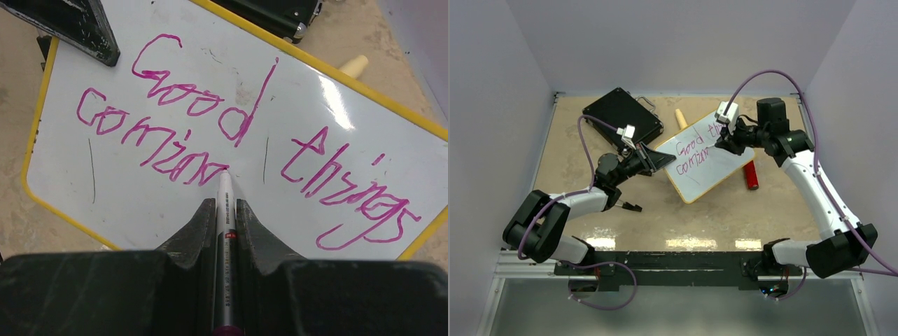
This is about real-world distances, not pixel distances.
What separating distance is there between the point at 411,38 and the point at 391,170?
18.15 inches

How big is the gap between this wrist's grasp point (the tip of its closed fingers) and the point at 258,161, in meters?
0.054

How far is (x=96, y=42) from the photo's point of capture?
0.184 metres

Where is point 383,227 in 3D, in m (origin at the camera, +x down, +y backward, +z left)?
(0.037, -0.186, -0.105)

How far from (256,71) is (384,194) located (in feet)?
0.379

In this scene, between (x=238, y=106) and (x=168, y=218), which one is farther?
(x=168, y=218)

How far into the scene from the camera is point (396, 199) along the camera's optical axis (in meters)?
0.179

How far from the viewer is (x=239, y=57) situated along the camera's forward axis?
6.95 inches

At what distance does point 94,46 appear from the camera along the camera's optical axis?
0.185 m

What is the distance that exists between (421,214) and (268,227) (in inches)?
3.97

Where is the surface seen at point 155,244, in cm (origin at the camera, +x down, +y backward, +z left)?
(6.0, -22.6, 6.1)

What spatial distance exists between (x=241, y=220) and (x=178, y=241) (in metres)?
0.029

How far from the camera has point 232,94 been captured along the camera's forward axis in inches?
7.24

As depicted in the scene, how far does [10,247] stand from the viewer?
35.7 centimetres

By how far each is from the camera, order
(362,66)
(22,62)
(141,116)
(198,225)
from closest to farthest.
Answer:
(198,225)
(141,116)
(22,62)
(362,66)

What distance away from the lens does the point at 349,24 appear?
0.480 meters

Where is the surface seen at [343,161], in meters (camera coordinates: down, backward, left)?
(-0.007, -0.181, -0.076)

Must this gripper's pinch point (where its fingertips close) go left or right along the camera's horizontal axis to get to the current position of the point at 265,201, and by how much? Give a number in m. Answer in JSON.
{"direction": "right", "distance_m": 0.027}

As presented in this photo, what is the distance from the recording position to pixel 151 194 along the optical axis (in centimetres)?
21.6

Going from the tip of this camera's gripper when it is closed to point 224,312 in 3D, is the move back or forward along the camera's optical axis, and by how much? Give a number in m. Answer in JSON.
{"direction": "back", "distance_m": 0.071}

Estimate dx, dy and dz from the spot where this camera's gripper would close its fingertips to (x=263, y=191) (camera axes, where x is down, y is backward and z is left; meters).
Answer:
(-0.004, -0.048, -0.026)

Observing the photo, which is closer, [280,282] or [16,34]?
[280,282]

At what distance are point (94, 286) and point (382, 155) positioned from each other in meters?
0.184

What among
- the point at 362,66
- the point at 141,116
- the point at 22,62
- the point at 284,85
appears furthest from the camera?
the point at 362,66

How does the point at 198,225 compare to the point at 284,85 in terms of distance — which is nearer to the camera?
the point at 198,225

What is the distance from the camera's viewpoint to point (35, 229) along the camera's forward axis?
1.195ft

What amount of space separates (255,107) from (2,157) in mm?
379
